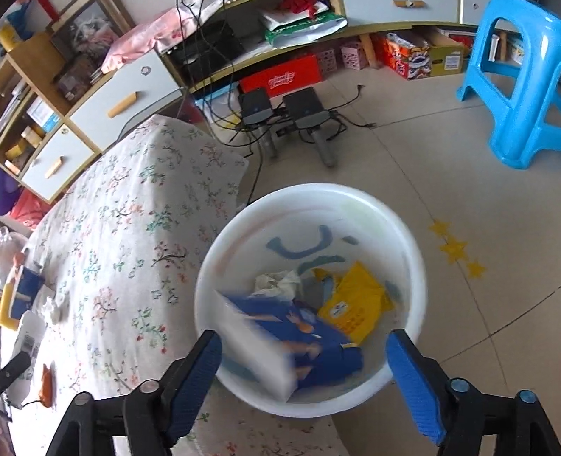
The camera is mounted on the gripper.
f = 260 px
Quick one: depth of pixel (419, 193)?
52.8 centimeters.
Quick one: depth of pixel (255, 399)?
15.6 centimeters.
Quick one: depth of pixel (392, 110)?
68.4 centimeters.
